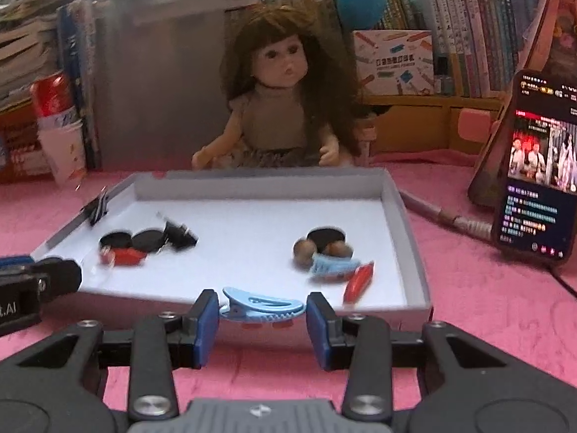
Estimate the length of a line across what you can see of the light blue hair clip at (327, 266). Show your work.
True span ≈ 3.2 cm
Opposite edges: (312, 264), (353, 271)
Span in the image = √((353 − 312)² + (271 − 264)²) = 42 px
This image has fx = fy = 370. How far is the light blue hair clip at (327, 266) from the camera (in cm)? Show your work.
Distance from the camera = focal length × true span ÷ span in the image = 370 × 3.2 ÷ 42 = 28.2 cm
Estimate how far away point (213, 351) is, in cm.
21.8
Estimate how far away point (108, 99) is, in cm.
55.8
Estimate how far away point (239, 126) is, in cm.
48.5
